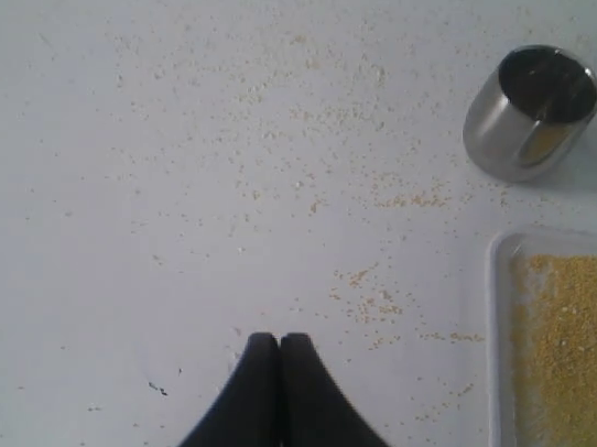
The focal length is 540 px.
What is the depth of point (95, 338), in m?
0.360
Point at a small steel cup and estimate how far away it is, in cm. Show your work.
Pixel: (538, 101)
Edge pixels: (486, 83), (572, 144)
Size in the image = sqrt((572 - 486)^2 + (144 - 83)^2) = 105 px
Actual size ≈ 7.0 cm
Depth = focal length * actual size / size in the image = 540 * 7.0 / 105 = 36.0 cm
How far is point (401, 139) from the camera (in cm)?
43.2
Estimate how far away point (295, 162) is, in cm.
42.3
